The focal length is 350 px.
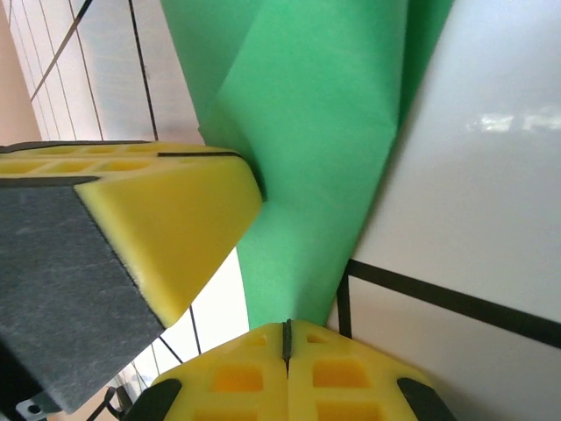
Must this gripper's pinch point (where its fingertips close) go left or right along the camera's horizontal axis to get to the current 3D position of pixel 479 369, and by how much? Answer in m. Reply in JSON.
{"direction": "right", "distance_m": 0.031}

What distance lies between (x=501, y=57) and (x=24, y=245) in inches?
3.26

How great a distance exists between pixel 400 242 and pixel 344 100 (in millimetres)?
28

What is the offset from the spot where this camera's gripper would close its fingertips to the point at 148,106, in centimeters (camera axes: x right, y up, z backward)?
(-5.7, 7.9, -5.1)

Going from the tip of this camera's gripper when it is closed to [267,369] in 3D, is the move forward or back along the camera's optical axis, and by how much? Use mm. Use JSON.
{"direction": "back", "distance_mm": 26}

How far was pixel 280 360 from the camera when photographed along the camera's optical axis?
0.229ft

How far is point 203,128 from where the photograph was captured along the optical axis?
10.3 centimetres

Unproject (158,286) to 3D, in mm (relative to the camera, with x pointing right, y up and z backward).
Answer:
(-25, -15, -71)

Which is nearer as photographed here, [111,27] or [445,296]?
[445,296]

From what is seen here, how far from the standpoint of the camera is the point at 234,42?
8.5 cm

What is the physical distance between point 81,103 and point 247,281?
0.211 meters

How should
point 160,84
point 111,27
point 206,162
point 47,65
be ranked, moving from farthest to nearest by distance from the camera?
1. point 47,65
2. point 111,27
3. point 160,84
4. point 206,162

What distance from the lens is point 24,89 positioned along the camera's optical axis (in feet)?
1.747

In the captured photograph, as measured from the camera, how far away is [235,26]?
0.083 metres

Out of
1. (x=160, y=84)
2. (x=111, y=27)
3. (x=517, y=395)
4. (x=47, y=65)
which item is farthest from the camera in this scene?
(x=47, y=65)

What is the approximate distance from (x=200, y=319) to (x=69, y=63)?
0.209 metres

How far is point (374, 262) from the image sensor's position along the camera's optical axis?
6.9 cm

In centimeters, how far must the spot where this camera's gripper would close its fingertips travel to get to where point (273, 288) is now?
1.5

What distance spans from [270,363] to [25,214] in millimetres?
54

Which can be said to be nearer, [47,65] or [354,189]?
[354,189]

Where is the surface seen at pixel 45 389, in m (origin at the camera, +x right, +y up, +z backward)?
(-0.052, -0.039, -0.076)

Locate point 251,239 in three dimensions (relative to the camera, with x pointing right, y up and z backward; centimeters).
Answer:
(-0.9, -0.8, -10.2)

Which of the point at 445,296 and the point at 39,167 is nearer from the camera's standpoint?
the point at 445,296

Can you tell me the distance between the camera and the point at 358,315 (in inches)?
3.01

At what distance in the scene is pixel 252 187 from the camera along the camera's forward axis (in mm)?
87

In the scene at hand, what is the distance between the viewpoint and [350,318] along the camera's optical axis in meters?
0.079

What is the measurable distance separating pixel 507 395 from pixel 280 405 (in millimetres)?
36
